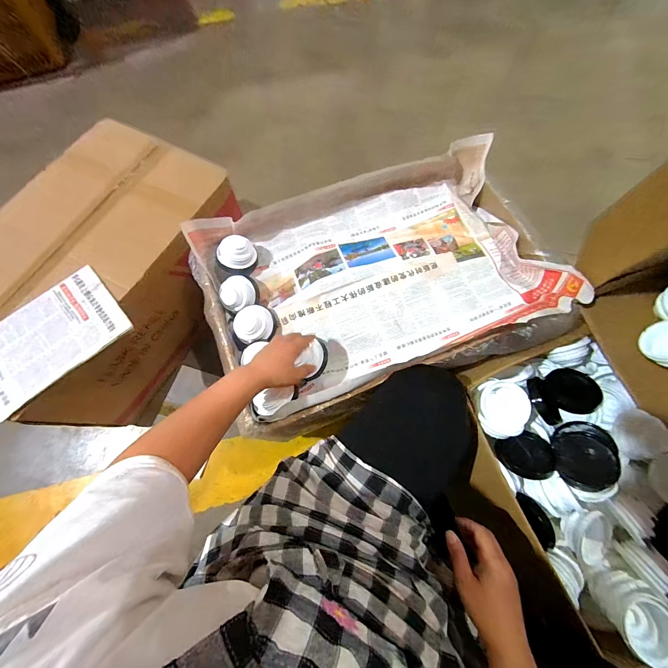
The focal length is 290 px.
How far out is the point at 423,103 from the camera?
1.274 m

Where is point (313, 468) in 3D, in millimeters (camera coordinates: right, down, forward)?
(-29, 197, 431)

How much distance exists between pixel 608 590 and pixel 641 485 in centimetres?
17.5

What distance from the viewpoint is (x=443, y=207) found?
2.316ft

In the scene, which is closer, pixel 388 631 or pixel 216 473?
pixel 388 631

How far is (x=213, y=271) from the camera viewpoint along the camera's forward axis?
654 millimetres

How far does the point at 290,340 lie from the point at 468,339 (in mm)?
324

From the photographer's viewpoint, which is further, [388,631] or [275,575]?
[388,631]

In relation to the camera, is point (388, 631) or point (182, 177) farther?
point (182, 177)

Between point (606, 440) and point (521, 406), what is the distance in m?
0.143

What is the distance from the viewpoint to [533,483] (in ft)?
1.642

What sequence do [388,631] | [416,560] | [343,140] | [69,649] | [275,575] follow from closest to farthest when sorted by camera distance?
[69,649] < [275,575] < [388,631] < [416,560] < [343,140]

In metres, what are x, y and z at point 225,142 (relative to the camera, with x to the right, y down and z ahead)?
(-0.491, -0.864, 1.329)

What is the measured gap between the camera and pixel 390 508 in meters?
0.394

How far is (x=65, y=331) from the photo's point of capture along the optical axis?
57.1 cm

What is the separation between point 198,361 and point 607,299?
3.800 feet

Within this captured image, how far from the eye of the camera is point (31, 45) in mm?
1187

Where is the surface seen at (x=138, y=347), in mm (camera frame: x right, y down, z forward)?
(-465, 31, 702)

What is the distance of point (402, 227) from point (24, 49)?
67.67 inches

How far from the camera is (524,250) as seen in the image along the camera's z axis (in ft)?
2.103

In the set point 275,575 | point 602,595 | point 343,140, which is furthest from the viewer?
point 343,140

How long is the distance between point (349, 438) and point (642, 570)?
0.498 m

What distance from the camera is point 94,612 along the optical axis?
15.5cm
